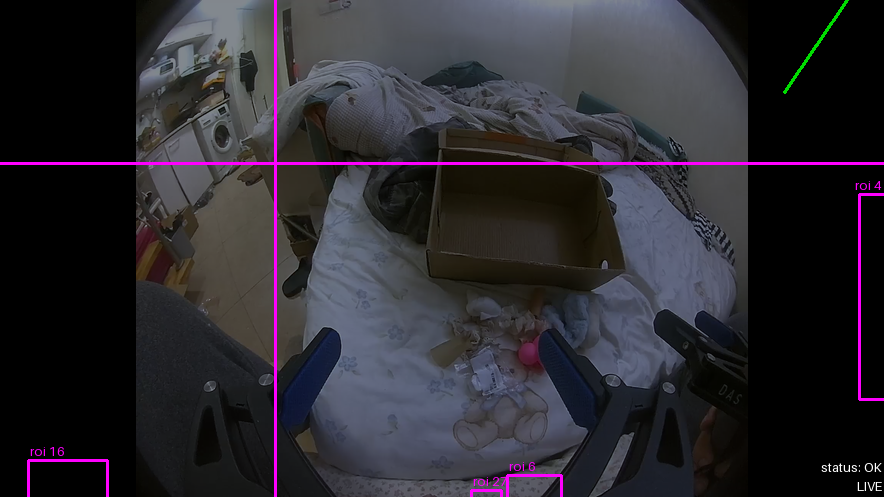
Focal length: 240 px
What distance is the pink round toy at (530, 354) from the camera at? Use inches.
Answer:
9.9 in.
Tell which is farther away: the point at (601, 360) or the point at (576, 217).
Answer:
The point at (576, 217).
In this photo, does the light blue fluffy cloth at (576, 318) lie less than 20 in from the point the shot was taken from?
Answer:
Yes.
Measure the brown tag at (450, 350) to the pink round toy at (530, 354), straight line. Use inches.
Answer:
3.9 in.
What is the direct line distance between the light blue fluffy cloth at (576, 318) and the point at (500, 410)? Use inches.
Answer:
6.0 in.
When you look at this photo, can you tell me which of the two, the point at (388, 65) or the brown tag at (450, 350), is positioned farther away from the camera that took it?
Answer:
The point at (388, 65).
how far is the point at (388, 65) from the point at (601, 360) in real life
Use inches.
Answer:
73.5 in.
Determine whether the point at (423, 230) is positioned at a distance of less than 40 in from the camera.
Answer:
Yes.
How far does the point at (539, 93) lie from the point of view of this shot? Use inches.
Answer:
44.5 in.
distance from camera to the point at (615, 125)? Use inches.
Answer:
26.4 in.
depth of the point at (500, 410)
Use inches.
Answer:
8.8 in.
